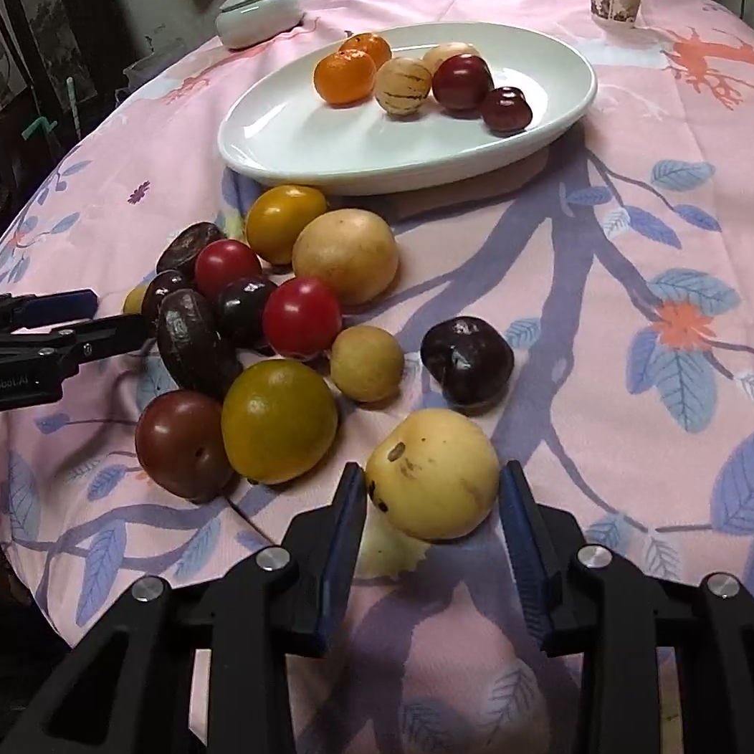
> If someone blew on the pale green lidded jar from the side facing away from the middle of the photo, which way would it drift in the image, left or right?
right
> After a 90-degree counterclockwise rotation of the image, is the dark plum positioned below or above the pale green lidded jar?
above
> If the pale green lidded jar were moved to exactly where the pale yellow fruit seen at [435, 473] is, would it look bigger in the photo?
yes
